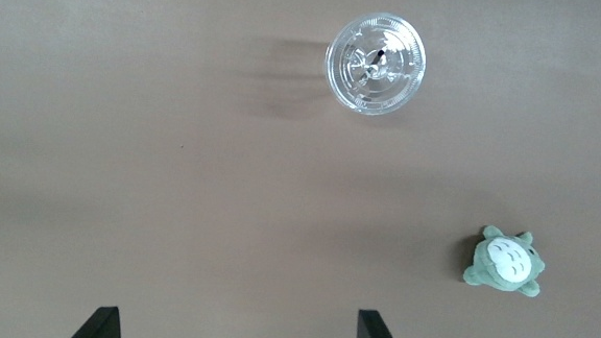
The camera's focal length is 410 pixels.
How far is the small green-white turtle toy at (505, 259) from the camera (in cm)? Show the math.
Actual size ≈ 10.2 cm
Edges: (475, 253), (543, 267)
Size in the image = √((543 − 475)² + (267 − 253)²) = 69 px
Distance = focal length × actual size / size in the image = 410 × 10.2 / 69 = 60.6 cm
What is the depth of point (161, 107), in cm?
54.1
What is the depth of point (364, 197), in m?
0.584
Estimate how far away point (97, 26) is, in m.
0.513
